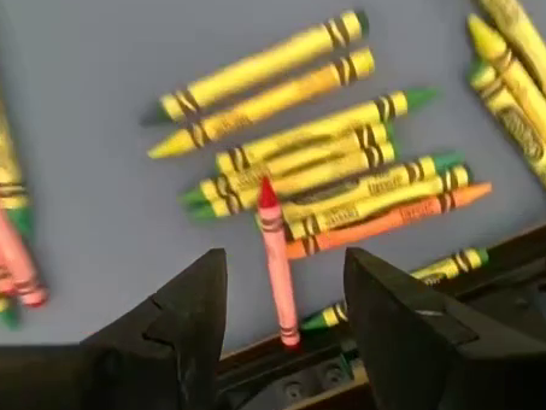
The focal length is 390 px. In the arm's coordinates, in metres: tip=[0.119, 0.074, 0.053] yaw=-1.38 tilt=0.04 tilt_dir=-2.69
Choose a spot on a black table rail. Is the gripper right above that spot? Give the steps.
Black table rail: at (542, 299)
Spot straight below the gripper: (278, 195)
Error right in the picture ~ 0.109 m
Error up in the picture ~ -0.039 m
Picture right, in the arm's axes = (cos(yaw), sin(yaw)) = (cos(-1.38), sin(-1.38)) = (0.190, -0.982)
Picture up, in the arm's axes = (-sin(yaw), cos(yaw)) = (0.982, 0.190)
Move = error right * picture right + error up * picture up = 0.109 * (0.190, -0.982) + (-0.039) * (0.982, 0.190) = (-0.018, -0.114) m
Target = tip + move = (0.119, 0.074) + (-0.018, -0.114) = (0.101, -0.040) m
Distance to move = sqrt((-0.018)**2 + (-0.114)**2) = 0.115 m
Lined up (within 0.02 m)? 0.115 >= 0.02, so no
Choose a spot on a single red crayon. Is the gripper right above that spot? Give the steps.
Single red crayon: at (275, 268)
Spot straight below the gripper: (278, 195)
Error right in the picture ~ -0.001 m
Error up in the picture ~ -0.036 m
Picture right, in the arm's axes = (cos(yaw), sin(yaw)) = (cos(-1.38), sin(-1.38)) = (0.190, -0.982)
Picture up, in the arm's axes = (-sin(yaw), cos(yaw)) = (0.982, 0.190)
Move = error right * picture right + error up * picture up = -0.001 * (0.190, -0.982) + (-0.036) * (0.982, 0.190) = (-0.036, -0.006) m
Target = tip + move = (0.119, 0.074) + (-0.036, -0.006) = (0.083, 0.068) m
Distance to move = sqrt((-0.036)**2 + (-0.006)**2) = 0.036 m
Lined up (within 0.02 m)? 0.036 >= 0.02, so no
